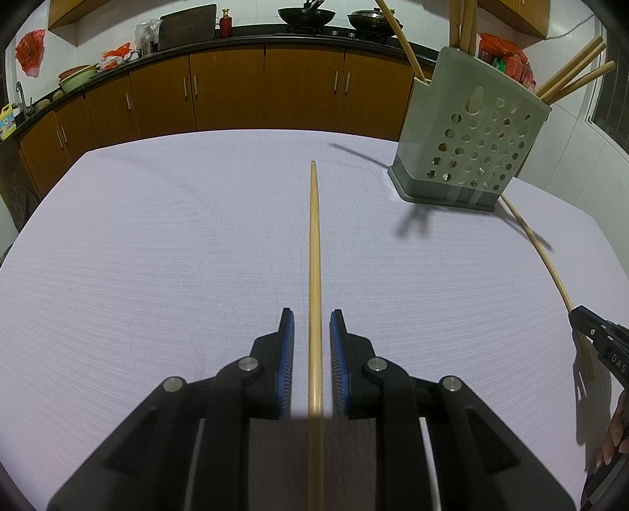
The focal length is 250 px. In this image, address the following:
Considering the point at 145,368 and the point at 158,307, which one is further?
the point at 158,307

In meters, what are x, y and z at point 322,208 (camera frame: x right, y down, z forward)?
(0.006, -0.037, 0.197)

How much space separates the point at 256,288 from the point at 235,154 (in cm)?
17.2

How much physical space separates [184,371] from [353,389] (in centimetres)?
9.3

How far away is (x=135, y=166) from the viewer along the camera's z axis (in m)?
0.229

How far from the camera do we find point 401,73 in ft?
3.203

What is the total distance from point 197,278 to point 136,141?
0.975ft

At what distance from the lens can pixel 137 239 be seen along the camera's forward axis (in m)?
0.161

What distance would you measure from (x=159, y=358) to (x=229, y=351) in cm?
4.3

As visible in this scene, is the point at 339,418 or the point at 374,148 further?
the point at 374,148

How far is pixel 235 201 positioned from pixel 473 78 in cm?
21.5

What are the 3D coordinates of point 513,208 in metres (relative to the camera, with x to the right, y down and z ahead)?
(0.263, -0.063, 0.244)

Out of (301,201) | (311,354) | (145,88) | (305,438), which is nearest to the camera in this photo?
(305,438)

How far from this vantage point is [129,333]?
0.115 meters

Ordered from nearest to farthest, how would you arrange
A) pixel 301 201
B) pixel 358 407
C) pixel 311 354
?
pixel 358 407 → pixel 311 354 → pixel 301 201

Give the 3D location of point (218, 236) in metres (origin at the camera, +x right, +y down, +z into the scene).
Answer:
(-0.070, -0.014, 0.170)

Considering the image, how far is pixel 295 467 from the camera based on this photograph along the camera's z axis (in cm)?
8.4

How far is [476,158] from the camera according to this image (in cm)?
17.8

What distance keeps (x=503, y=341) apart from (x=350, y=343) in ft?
0.432

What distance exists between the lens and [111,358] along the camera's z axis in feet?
0.335

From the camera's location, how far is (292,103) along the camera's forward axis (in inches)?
43.46

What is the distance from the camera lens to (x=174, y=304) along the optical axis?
133 mm

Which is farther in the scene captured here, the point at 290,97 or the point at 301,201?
the point at 290,97
